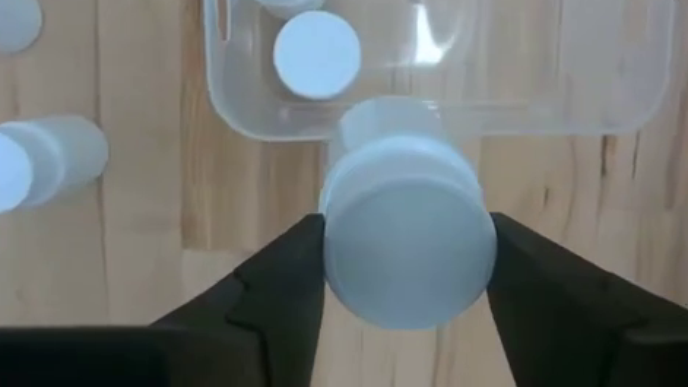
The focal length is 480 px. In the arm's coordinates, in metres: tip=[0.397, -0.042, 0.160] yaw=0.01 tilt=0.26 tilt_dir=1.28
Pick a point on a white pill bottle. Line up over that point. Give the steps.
White pill bottle: pixel (411, 248)
Spot straight below the gripper: (403, 233)
Offset right in the image: about -0.002 m
Offset up in the image: about 0.002 m
Image right, in the arm's axes = (cos(yaw), sin(yaw)) = (cos(0.01), sin(0.01)) = (1.000, 0.010)
Image up, in the arm's axes = (-sin(yaw), cos(yaw)) = (-0.010, 1.000)
Move = offset right * image right + offset up * image up = -0.002 * (1.000, 0.010) + 0.002 * (-0.010, 1.000) = (-0.002, 0.002) m
New position = tip + move = (0.397, -0.042) + (-0.002, 0.002) = (0.395, -0.040) m
Length of the move = sqrt((-0.002)^2 + 0.002^2) = 0.003 m
Lined up already (within 0.02 m)? 0.003 < 0.02, so yes
